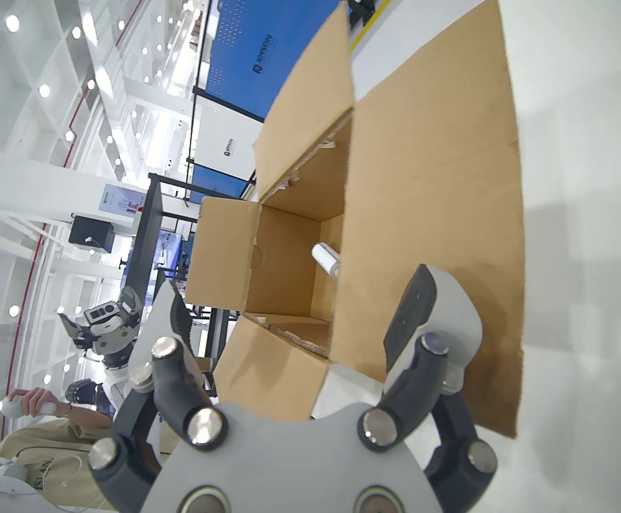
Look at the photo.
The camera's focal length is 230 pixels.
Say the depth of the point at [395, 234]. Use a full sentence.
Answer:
From where the picture was taken, the point at [395, 234] is about 17.5 cm away.
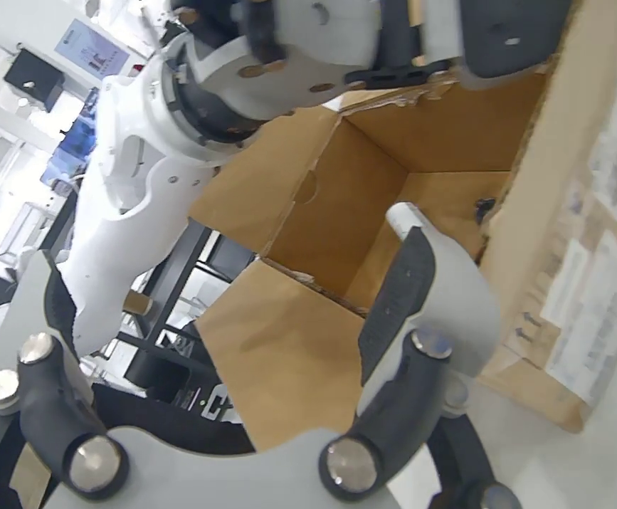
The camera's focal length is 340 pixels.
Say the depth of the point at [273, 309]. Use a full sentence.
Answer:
From where the picture was taken, the point at [273, 309] is about 36.3 cm away.
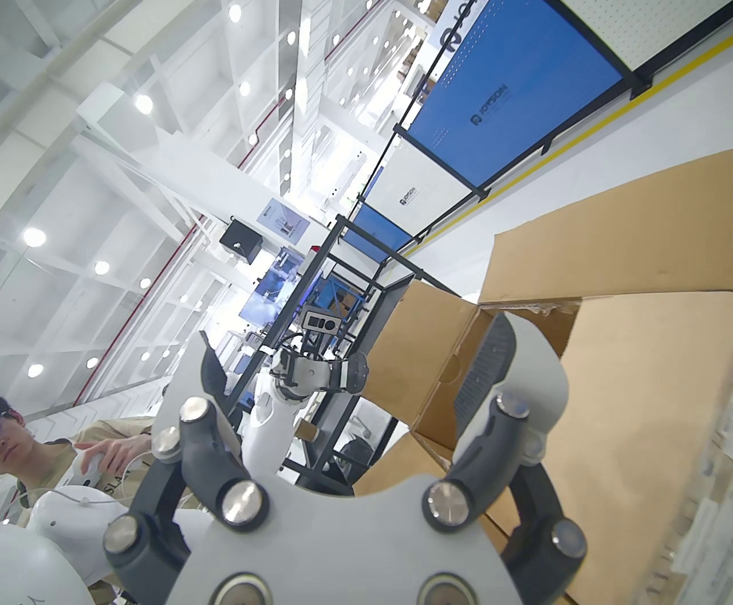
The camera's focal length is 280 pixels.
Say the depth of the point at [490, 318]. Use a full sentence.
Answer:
From where the picture was taken, the point at [490, 318] is about 44.4 cm away.
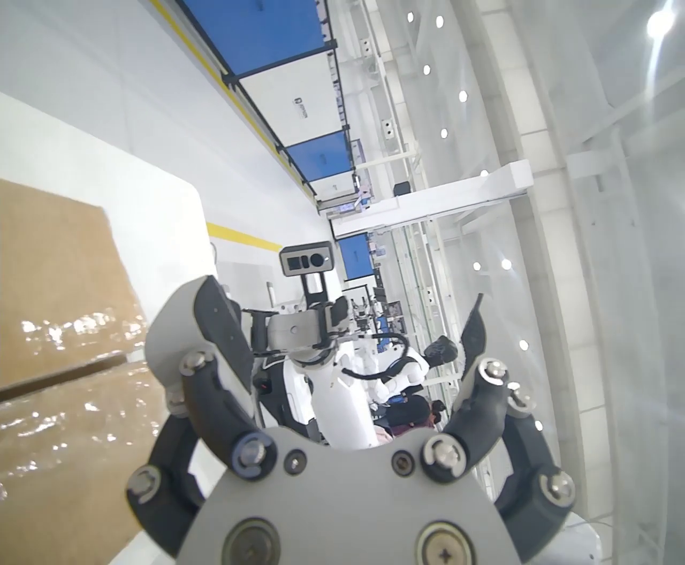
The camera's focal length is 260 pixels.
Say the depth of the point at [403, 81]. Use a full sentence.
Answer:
From where the picture was taken, the point at [403, 81] is about 616.3 cm away.
